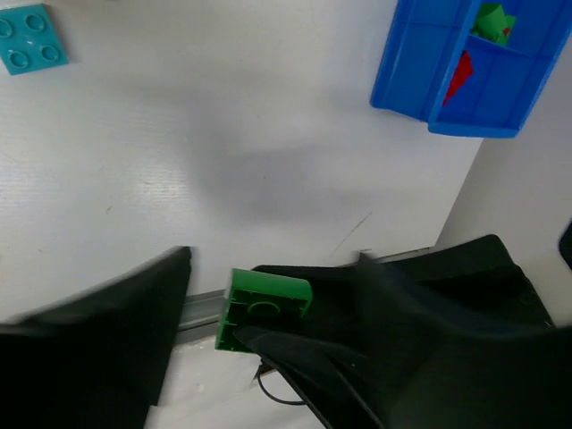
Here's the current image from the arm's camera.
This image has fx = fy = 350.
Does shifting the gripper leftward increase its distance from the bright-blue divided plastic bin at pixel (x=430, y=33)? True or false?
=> True
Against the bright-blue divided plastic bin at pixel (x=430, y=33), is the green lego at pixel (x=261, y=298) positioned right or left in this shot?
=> Left
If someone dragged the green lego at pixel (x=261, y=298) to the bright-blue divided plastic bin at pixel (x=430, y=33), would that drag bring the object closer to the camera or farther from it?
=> Farther
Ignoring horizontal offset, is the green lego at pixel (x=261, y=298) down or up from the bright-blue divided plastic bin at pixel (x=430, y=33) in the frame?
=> Down
